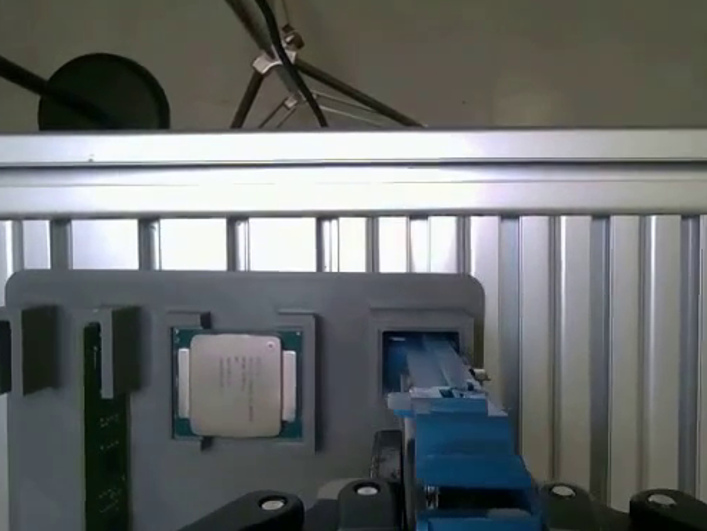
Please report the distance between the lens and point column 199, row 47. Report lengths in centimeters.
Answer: 106.8 centimeters
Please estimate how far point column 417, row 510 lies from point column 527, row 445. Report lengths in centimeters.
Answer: 15.7 centimeters
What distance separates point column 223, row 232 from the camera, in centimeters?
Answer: 25.5 centimeters
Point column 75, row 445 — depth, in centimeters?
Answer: 22.6 centimeters
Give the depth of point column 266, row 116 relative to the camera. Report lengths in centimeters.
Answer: 104.4 centimeters
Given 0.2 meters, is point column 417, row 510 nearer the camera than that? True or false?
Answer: True
